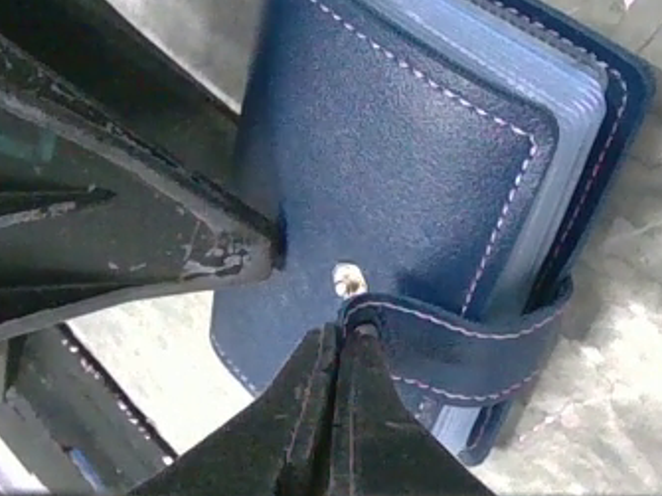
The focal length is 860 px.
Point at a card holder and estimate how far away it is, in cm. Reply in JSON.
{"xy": [441, 107], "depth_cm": 13.4}
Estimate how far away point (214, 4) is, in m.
0.204
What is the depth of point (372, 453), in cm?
8.9
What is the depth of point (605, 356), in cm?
16.9
